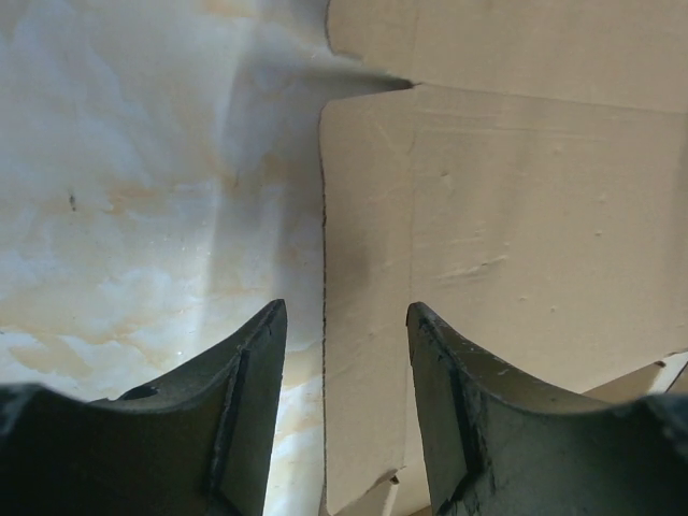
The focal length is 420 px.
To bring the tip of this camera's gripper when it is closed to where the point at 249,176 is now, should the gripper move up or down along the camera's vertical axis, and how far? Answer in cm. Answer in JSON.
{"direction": "up", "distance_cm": 5.1}

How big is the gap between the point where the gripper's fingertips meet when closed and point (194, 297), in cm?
7.3

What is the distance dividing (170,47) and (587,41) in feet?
0.666

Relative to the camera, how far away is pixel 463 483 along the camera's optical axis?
80mm

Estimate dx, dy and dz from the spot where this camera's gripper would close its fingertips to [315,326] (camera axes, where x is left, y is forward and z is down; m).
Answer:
(0.019, 0.069, 0.016)

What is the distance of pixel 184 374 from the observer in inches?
3.33

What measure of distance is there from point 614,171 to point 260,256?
237mm

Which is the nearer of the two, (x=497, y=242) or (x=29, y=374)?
(x=29, y=374)

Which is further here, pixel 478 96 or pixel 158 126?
pixel 478 96

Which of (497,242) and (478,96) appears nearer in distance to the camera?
(478,96)

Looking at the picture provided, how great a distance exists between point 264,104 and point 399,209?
0.258 feet

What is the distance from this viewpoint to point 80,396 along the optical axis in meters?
0.175

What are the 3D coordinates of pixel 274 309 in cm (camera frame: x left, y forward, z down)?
(2.4, 13.7, 1.6)

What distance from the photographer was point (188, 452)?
61mm

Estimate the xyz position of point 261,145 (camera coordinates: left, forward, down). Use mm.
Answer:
(34, 162, -44)

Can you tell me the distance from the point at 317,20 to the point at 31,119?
99mm

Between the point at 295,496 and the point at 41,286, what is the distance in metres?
0.212

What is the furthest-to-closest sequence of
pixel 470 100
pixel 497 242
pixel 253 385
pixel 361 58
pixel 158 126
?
pixel 497 242
pixel 470 100
pixel 361 58
pixel 158 126
pixel 253 385

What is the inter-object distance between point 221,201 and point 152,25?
0.063 meters

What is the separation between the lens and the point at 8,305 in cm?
14.6

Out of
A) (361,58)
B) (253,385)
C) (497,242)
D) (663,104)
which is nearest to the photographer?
(253,385)

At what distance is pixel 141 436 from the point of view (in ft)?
0.157

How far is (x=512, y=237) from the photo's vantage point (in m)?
0.245

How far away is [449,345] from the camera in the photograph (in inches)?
4.05

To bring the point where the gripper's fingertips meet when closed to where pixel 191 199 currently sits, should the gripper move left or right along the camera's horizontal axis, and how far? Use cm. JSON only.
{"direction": "left", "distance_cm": 6.1}

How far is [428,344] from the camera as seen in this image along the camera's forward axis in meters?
0.114

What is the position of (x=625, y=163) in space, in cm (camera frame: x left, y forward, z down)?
(-18.2, 27.5, -6.3)
